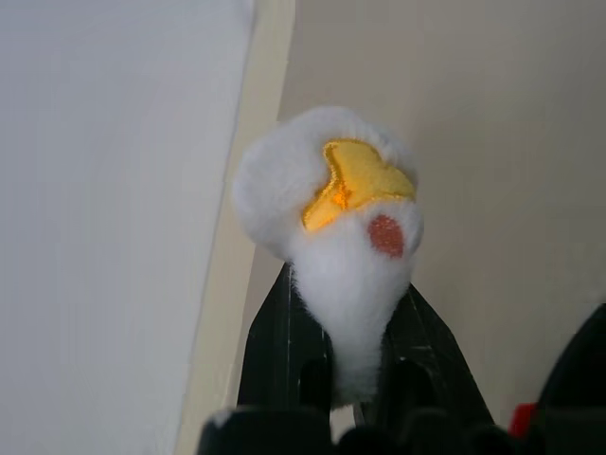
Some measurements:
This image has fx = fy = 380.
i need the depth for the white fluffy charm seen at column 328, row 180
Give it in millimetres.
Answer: It's 71mm away.
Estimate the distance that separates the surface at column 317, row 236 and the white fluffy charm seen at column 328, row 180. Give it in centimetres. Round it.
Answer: 1cm
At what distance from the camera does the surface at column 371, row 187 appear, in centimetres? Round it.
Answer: Maybe 7cm.
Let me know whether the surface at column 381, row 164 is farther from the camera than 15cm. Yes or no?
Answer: No
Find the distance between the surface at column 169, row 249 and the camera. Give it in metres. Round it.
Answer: Its depth is about 0.51m.
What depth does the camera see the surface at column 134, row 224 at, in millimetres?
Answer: Around 487mm.
